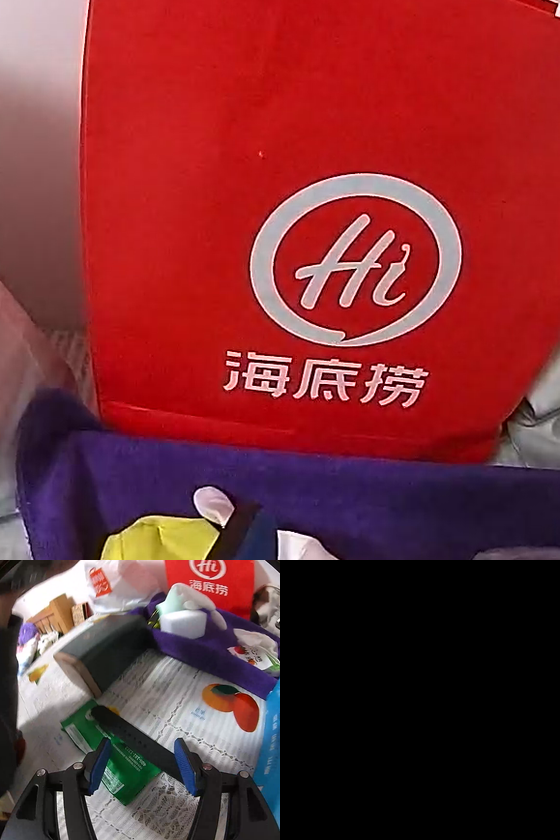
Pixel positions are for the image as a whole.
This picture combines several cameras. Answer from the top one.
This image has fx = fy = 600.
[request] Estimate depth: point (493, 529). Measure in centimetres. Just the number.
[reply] 30.4
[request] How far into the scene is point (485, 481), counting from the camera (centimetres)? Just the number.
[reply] 31.0
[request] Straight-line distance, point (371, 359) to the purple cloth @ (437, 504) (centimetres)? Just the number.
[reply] 10.7
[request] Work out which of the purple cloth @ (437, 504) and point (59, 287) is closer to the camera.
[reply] purple cloth @ (437, 504)
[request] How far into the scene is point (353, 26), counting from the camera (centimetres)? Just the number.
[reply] 18.4
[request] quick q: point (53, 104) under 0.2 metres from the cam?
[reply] No
